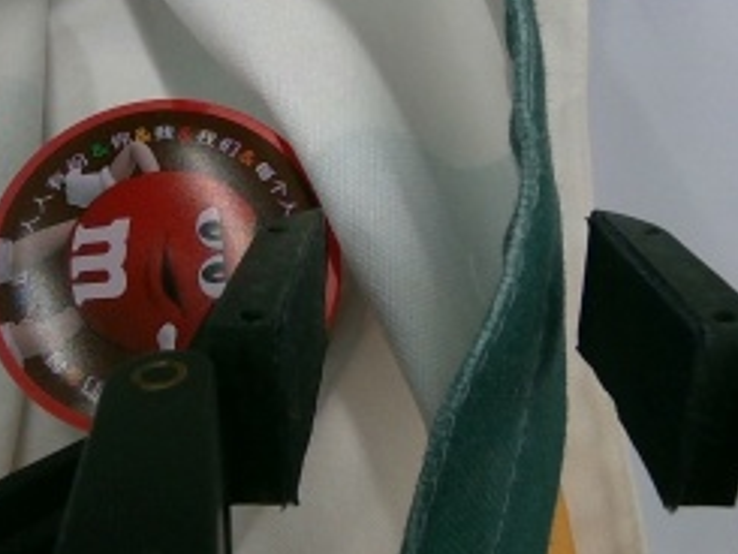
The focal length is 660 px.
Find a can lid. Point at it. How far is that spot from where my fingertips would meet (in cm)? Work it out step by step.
Where the fingertips would meet: pixel (451, 257), depth ≈ 11.2 cm
Can lid: pixel (137, 203), depth ≈ 11.8 cm
Forward = object depth - fingertip depth = 11.8 - 11.2 = 0.6 cm
Right of the fingertips ≈ -5.6 cm
Down from the fingertips ≈ -0.9 cm
Total distance = sqrt(forward^2 + right^2 + down^2) = sqrt(0.6^2 + (-5.6)^2 + (-0.9)^2) = 5.7 cm
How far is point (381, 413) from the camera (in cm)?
16.0
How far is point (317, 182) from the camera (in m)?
0.110
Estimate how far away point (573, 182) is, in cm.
19.8
